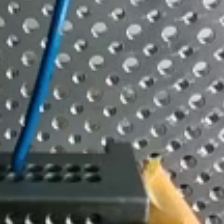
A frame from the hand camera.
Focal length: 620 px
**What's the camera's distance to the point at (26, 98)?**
approximately 375 millimetres

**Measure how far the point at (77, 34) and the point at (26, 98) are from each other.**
approximately 51 millimetres

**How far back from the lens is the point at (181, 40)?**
approximately 365 millimetres

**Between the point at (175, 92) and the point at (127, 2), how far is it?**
approximately 61 millimetres

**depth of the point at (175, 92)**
approximately 376 millimetres

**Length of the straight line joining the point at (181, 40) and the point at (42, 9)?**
approximately 81 millimetres

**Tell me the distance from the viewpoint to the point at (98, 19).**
approximately 358 millimetres

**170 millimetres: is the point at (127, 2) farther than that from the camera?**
yep

